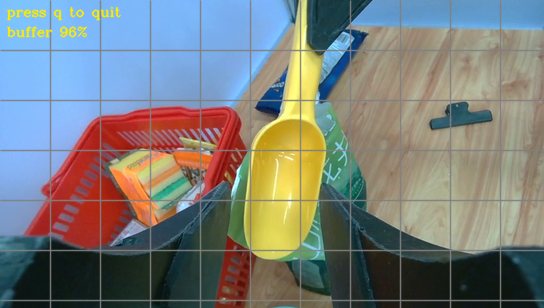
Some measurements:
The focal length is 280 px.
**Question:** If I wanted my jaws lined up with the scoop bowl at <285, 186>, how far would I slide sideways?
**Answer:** right 0.8 centimetres

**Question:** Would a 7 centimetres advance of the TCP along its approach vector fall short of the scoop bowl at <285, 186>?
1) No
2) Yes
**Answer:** 1

